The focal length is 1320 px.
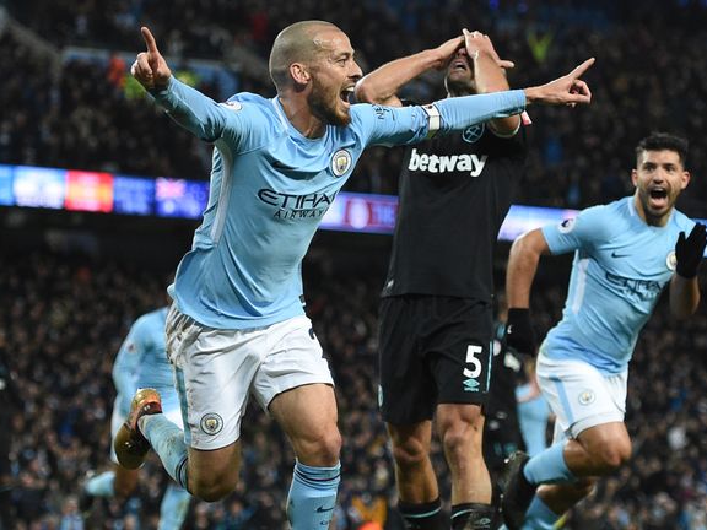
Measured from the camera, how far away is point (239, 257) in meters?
6.11

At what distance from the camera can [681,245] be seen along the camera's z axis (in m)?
7.60

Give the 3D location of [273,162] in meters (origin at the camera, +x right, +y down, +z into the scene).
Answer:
(-0.36, -0.46, 5.97)

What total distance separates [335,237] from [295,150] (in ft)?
70.4

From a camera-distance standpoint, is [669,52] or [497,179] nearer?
[497,179]

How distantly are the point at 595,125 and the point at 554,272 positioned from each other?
3.68m

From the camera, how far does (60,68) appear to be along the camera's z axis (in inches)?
1064

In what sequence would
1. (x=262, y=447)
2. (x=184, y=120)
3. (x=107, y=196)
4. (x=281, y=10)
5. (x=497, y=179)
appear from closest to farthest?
(x=184, y=120) < (x=497, y=179) < (x=262, y=447) < (x=107, y=196) < (x=281, y=10)

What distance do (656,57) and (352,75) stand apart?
28.5m

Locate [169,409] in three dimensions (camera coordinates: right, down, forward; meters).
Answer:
(-1.43, 1.12, 10.31)

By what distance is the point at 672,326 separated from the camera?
29.7 meters

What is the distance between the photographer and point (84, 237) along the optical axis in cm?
2811

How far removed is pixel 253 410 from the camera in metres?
20.9

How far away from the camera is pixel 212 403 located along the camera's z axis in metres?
6.21

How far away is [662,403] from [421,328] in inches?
762

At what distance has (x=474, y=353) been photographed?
6.95 metres

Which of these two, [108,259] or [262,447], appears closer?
[262,447]

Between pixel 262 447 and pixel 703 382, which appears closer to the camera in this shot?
pixel 262 447

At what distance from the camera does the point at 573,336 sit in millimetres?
8190

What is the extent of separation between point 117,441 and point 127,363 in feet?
12.4

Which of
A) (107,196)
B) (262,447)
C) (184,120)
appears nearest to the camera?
(184,120)

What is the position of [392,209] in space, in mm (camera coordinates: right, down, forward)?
(774, -1117, 26395)

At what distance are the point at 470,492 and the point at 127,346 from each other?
15.8 feet
